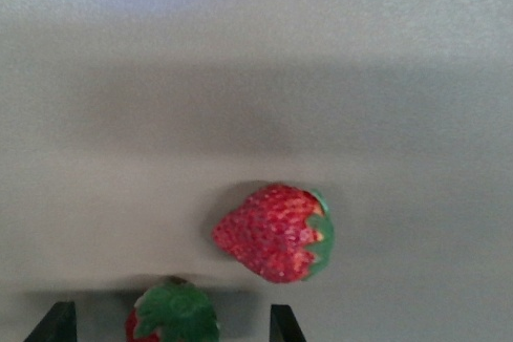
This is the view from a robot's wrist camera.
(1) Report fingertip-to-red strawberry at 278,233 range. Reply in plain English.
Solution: Straight-line range from the fingertips to the red strawberry at 278,233: 6.8 cm.
